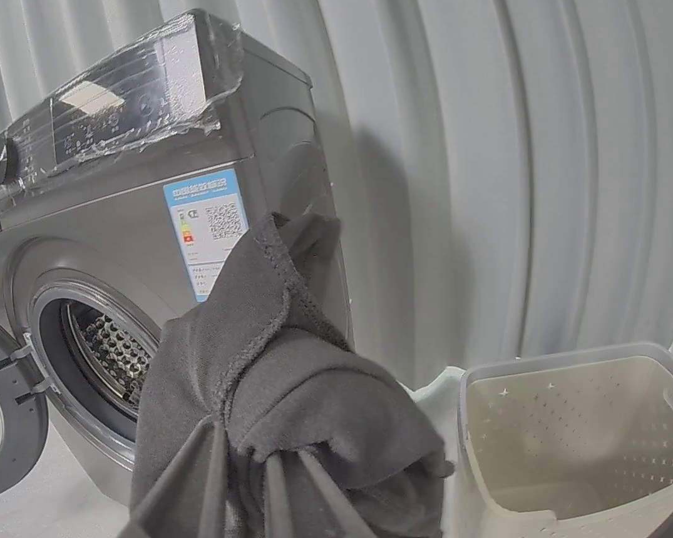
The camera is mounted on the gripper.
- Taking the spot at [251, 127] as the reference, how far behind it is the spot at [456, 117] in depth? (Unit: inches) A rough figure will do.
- 19 inches
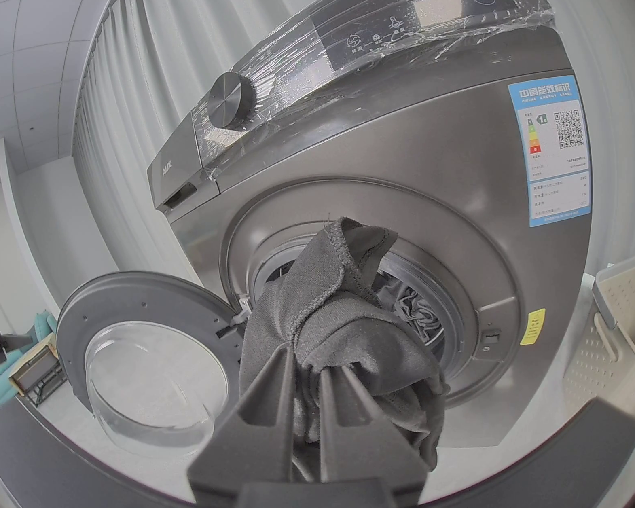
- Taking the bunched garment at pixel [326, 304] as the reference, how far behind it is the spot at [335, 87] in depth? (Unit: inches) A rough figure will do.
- 2 inches
